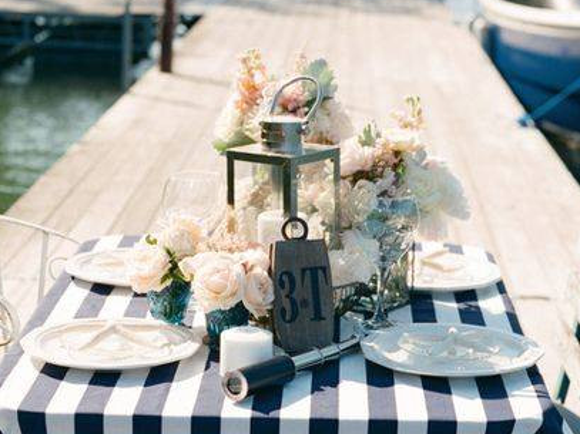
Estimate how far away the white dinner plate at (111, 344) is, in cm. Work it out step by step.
Endpoints: (22, 347), (201, 342)
Actual size ≈ 38.6 cm
Size in pixels = √((201 - 22)² + (347 - 342)²) = 179 px
Focal length ≈ 1170 px
Distance = focal length × actual size / size in pixels = 1170 × 38.6 / 179 = 252.3 cm
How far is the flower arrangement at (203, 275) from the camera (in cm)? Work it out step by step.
Endpoints: (130, 279), (270, 279)
Actual size ≈ 29.6 cm
Size in pixels = 270 - 130 = 140 px
Distance = focal length × actual size / size in pixels = 1170 × 29.6 / 140 = 247.4 cm
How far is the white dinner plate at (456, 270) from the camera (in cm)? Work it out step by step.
Endpoints: (411, 270), (500, 270)
Actual size ≈ 24.3 cm
Size in pixels = 500 - 411 = 89 px
Distance = focal length × actual size / size in pixels = 1170 × 24.3 / 89 = 319.4 cm
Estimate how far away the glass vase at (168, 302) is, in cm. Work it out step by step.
Endpoints: (176, 279), (176, 325)
Actual size ≈ 10.3 cm
Size in pixels = 325 - 279 = 46 px
Distance = focal length × actual size / size in pixels = 1170 × 10.3 / 46 = 262.0 cm
